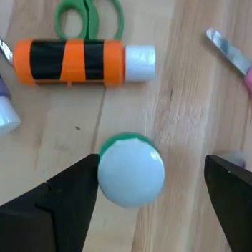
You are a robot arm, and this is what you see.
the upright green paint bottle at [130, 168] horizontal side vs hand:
left
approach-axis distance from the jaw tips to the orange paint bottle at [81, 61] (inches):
2.8
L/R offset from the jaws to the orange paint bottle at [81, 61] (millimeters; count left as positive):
+46
